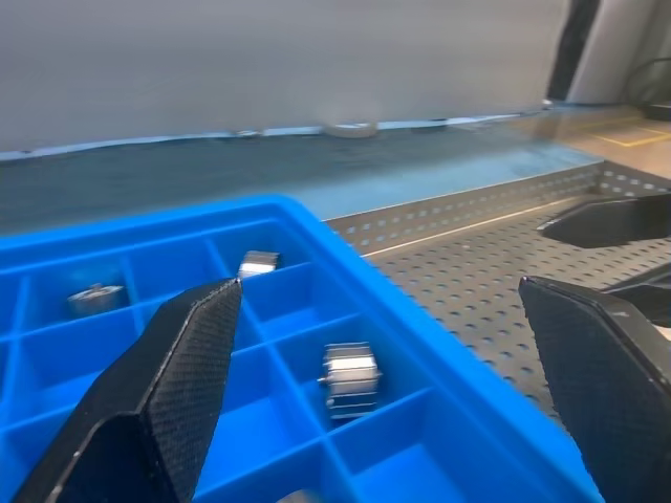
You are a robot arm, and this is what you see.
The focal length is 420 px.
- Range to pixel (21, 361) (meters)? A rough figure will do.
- 0.19 m
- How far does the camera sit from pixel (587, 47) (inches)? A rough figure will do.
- 34 in
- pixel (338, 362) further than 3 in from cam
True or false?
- true
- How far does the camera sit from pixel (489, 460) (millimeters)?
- 152 mm
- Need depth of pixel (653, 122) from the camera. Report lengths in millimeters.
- 851 mm
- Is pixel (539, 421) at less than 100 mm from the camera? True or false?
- false
